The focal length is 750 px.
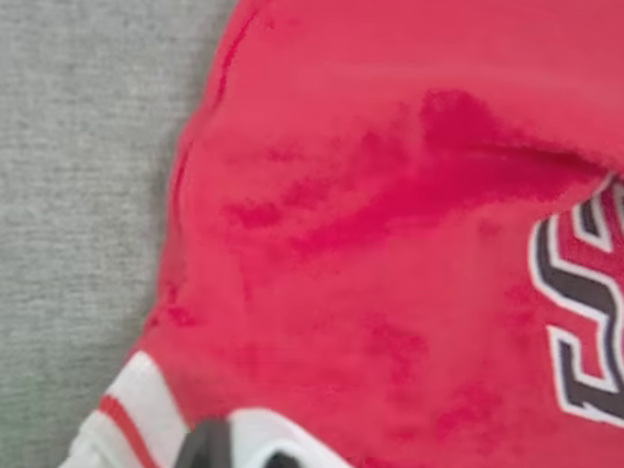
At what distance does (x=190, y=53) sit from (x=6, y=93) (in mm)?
40

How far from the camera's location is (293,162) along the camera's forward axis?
15.0 cm

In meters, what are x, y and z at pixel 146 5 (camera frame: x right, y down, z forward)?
(-0.036, -0.049, 0.164)

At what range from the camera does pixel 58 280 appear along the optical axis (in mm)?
143

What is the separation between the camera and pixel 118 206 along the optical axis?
0.497 feet

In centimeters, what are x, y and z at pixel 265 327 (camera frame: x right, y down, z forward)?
(-0.9, 1.8, 14.3)

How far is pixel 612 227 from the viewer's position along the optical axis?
18.5 centimetres

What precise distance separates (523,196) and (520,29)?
43mm

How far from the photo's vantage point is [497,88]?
0.164m

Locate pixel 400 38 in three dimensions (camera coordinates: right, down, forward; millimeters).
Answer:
(19, -43, 174)

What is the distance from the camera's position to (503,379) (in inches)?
6.37

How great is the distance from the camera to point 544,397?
0.166m

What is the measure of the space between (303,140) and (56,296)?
5.8cm

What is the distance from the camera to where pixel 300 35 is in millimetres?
167

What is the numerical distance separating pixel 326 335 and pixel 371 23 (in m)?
0.072

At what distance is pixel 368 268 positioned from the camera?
0.155 m

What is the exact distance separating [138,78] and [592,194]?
10.7 centimetres

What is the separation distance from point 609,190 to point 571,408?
0.054 meters
